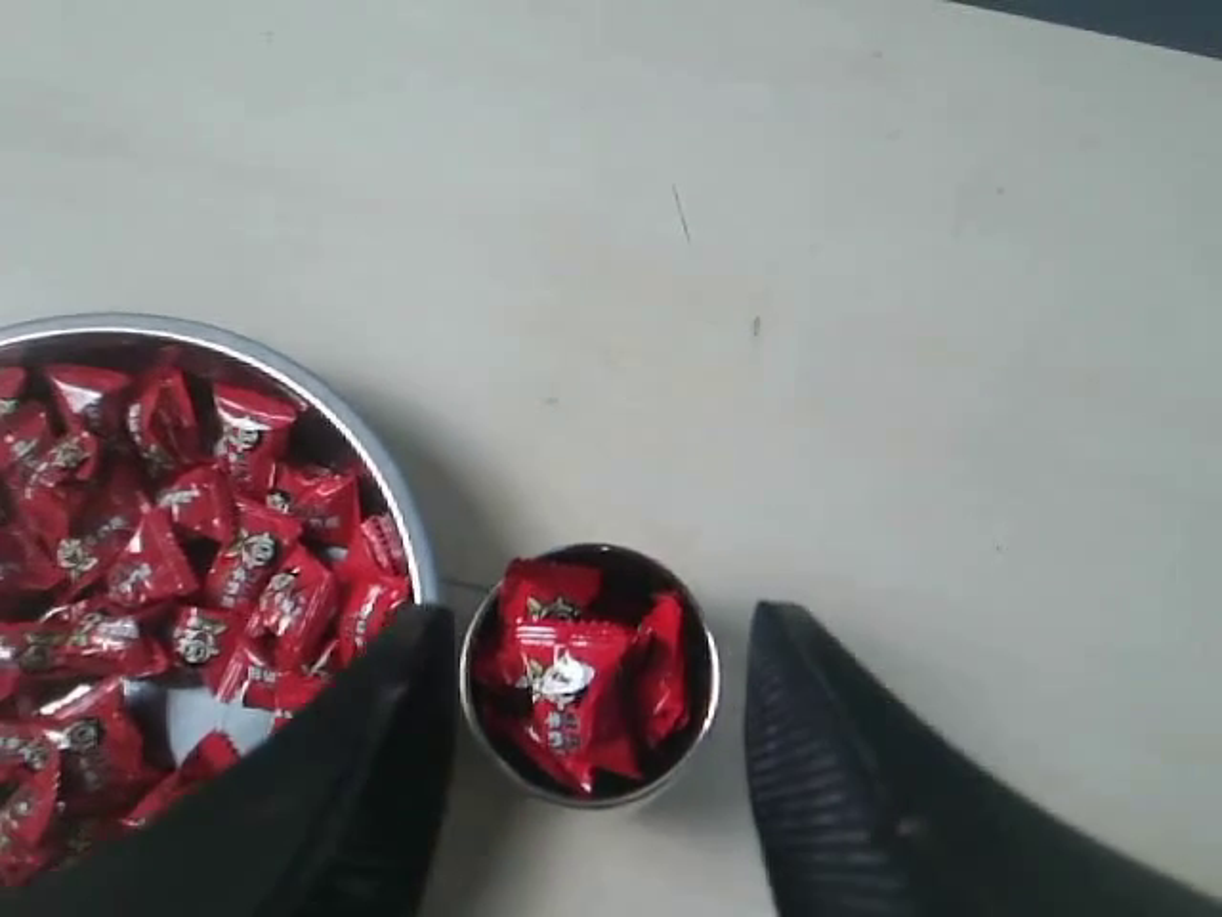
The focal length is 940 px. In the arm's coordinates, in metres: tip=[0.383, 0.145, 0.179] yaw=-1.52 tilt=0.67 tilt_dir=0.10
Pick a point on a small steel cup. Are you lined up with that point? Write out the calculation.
Small steel cup: pixel (621, 564)
Where the gripper would land if lowered straight down: (612, 696)
Gap right in the picture ≈ 0.003 m
Gap up in the picture ≈ 0.034 m
Picture right, in the arm's axes = (cos(yaw), sin(yaw)) = (cos(-1.52), sin(-1.52)) = (0.051, -0.999)
Picture up, in the arm's axes = (-sin(yaw), cos(yaw)) = (0.999, 0.051)
Move = gap right · picture right + gap up · picture up = 0.003 · (0.051, -0.999) + 0.034 · (0.999, 0.051) = (0.034, -0.001) m
Target = tip + move = (0.383, 0.145) + (0.034, -0.001) = (0.417, 0.144) m
Length of the move = √(0.034² + (-0.001)²) = 0.034 m
Lined up (within 0.02 m)? 0.034 ≥ 0.02, so no
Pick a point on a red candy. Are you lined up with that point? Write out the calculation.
Red candy: pixel (256, 421)
Where the gripper would land if lowered straight down: (612, 696)
Gap right in the picture ≈ -0.121 m
Gap up in the picture ≈ 0.089 m
Picture right, in the arm's axes = (cos(yaw), sin(yaw)) = (cos(-1.52), sin(-1.52)) = (0.051, -0.999)
Picture up, in the arm's axes = (-sin(yaw), cos(yaw)) = (0.999, 0.051)
Move = gap right · picture right + gap up · picture up = -0.121 · (0.051, -0.999) + 0.089 · (0.999, 0.051) = (0.083, 0.125) m
Target = tip + move = (0.383, 0.145) + (0.083, 0.125) = (0.466, 0.270) m
Length of the move = √(0.083² + 0.125²) = 0.150 m
Lined up (within 0.02 m)? 0.150 ≥ 0.02, so no
